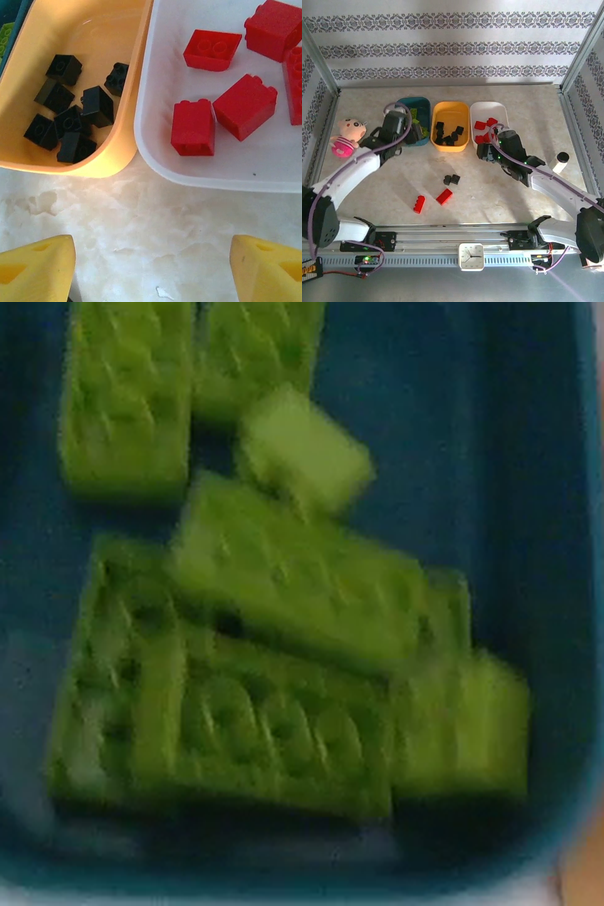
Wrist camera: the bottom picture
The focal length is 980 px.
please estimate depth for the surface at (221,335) 29.5 cm
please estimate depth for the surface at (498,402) 30.9 cm
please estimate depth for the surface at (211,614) 25.6 cm
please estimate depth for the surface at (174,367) 28.7 cm
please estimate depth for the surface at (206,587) 24.7 cm
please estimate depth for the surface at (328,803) 23.9 cm
